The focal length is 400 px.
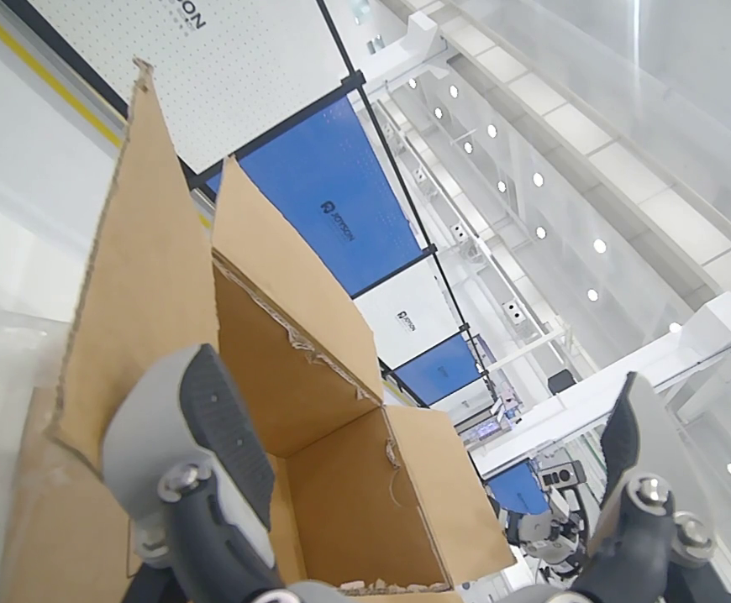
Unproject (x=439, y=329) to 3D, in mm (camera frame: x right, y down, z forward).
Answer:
(767, 290, 4147)

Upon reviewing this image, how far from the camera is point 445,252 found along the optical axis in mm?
8925

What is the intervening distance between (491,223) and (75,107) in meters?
8.262

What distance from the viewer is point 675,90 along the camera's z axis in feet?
17.045

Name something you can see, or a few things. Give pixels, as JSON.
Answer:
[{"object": "box", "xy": [153, 281]}]

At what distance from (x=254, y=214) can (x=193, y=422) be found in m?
0.329

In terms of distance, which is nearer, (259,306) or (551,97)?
(259,306)

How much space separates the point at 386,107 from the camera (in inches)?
403.51

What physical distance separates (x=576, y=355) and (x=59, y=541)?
840.8 cm

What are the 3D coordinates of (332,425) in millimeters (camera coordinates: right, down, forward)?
(-43, 158, 509)

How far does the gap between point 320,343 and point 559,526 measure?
0.391 meters

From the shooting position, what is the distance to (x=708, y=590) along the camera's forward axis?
2.24 inches

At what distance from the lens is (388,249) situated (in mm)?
3185

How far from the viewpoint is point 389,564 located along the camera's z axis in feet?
1.284

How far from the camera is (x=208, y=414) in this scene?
91 millimetres

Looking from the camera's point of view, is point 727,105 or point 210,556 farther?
point 727,105

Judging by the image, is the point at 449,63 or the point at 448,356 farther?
the point at 449,63

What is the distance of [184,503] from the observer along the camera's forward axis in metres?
0.073
